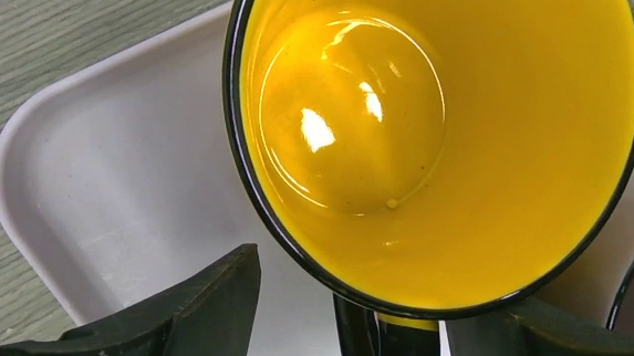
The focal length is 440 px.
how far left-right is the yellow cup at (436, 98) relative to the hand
0.032 meters right
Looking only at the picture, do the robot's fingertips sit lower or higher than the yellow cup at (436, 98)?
lower
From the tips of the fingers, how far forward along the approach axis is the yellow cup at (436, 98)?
0.052 meters
